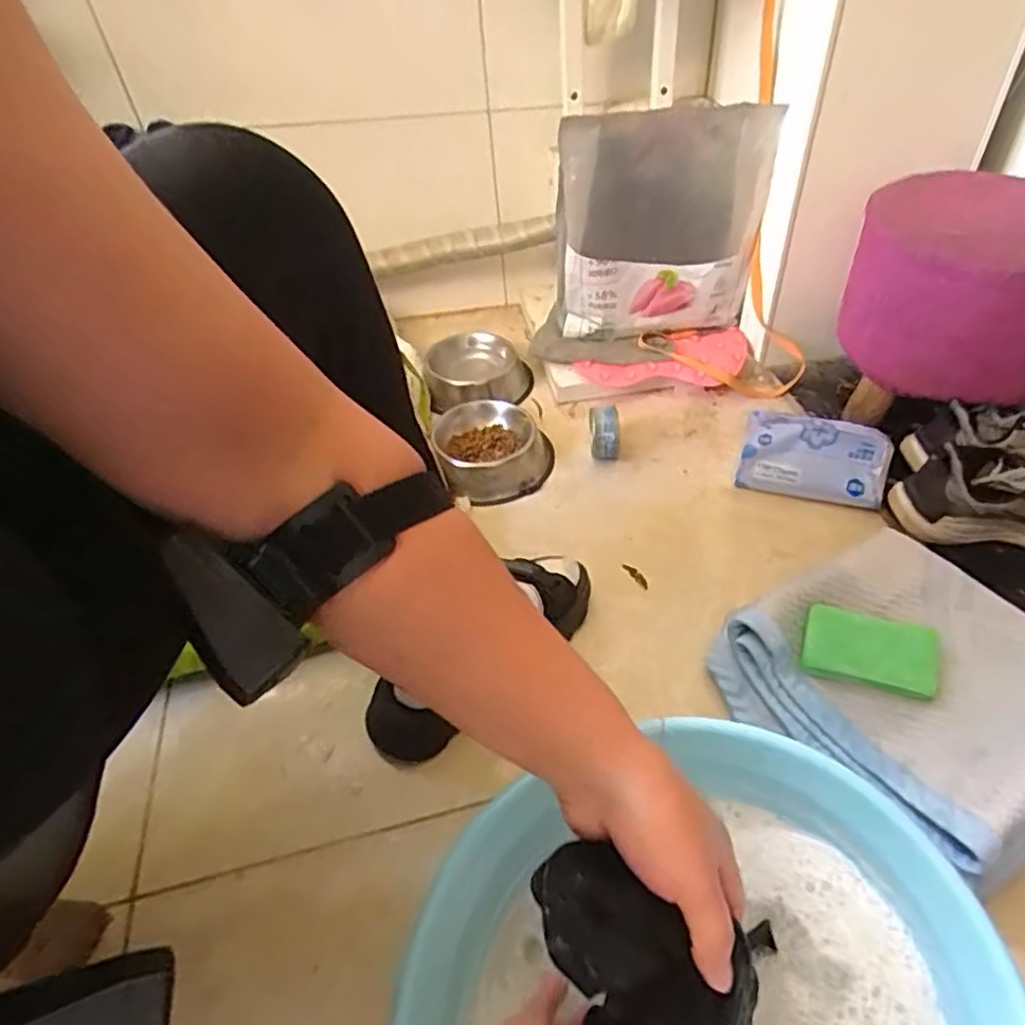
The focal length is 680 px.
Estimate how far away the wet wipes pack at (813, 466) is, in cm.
83.9
